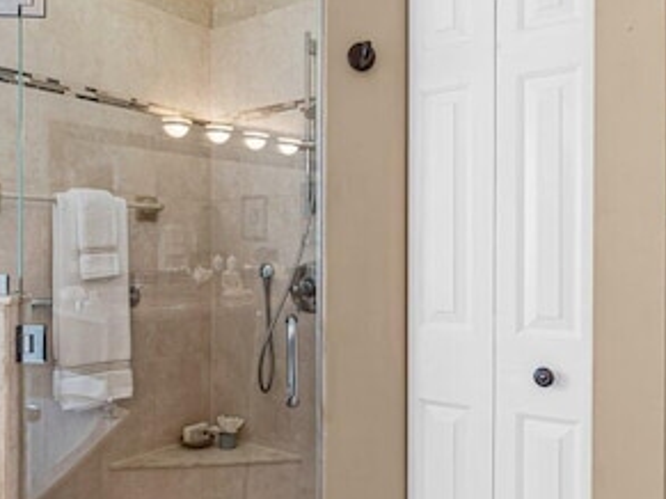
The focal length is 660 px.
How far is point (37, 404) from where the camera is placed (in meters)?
1.90

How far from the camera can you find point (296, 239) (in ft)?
6.80

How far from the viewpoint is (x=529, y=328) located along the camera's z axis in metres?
1.73

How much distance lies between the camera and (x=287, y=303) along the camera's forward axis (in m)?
2.10

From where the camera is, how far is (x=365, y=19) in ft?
6.23

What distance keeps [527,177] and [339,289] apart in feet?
1.92

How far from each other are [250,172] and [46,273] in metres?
0.70

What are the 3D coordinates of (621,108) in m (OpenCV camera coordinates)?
(0.67, -0.33, 1.60)

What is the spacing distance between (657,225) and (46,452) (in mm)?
1773

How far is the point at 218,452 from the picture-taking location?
2.18 metres

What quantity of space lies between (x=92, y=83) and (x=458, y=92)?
3.75ft

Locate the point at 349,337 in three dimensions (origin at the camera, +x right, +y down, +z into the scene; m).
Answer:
(0.04, 0.25, 1.87)

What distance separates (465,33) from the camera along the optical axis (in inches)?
72.6

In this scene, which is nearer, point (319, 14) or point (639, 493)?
point (639, 493)

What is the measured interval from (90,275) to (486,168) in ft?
4.03

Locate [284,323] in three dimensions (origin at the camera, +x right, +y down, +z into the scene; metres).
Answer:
(-0.16, 0.24, 2.10)

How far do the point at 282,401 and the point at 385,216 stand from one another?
0.69m

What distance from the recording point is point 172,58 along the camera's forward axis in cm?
219

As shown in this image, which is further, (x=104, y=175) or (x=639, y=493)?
(x=104, y=175)

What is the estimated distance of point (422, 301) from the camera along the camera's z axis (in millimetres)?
1896

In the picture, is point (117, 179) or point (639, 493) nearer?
point (639, 493)
